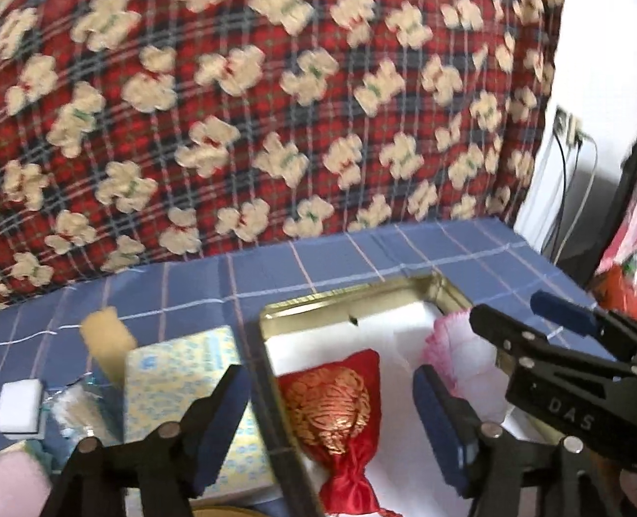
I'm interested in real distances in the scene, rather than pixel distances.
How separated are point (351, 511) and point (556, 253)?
76.0cm

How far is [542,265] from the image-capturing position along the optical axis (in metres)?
0.425

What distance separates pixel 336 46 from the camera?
1.012ft

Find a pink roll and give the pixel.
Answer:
(14, 493)

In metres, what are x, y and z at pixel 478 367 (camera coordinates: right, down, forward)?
(0.127, 0.083, 0.201)

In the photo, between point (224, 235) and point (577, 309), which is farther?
point (224, 235)

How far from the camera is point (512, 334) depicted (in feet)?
0.411

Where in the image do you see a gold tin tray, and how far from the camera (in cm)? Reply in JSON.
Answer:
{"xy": [348, 304], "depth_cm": 28.7}

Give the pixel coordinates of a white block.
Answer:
(18, 407)

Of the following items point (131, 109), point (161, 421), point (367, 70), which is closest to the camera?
point (161, 421)

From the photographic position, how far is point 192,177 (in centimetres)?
33.8

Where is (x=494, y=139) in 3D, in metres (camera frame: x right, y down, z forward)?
(0.330, -0.238, 0.473)

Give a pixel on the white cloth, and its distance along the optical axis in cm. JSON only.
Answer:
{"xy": [461, 355], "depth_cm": 21.3}

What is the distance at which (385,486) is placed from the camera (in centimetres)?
16.0

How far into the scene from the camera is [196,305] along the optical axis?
1.056ft

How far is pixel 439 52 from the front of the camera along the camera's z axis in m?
0.348

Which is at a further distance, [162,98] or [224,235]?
[224,235]

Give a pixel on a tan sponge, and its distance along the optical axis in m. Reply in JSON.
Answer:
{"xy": [107, 341], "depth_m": 0.201}

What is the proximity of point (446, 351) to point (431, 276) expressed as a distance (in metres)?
0.098

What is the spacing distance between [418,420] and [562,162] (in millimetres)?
779

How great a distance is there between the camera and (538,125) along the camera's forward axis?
1.452 feet

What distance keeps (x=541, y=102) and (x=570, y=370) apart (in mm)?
592
